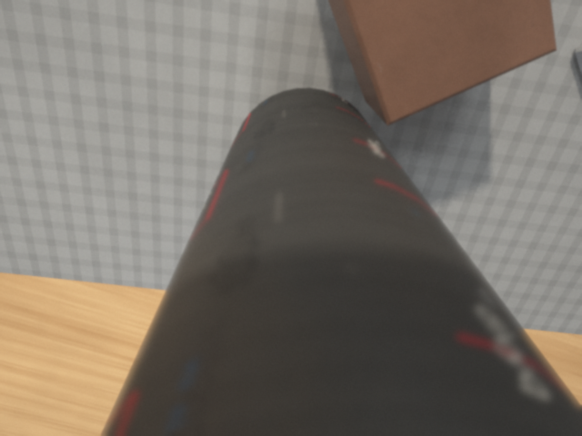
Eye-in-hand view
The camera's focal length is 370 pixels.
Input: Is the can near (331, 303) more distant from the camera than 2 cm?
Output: yep
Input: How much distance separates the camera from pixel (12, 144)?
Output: about 14.1 cm
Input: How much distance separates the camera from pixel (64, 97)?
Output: about 13.3 cm
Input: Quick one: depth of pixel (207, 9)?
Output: about 12.0 cm
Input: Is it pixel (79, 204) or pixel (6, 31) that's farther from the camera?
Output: pixel (79, 204)
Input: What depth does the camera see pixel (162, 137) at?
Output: about 14.0 cm
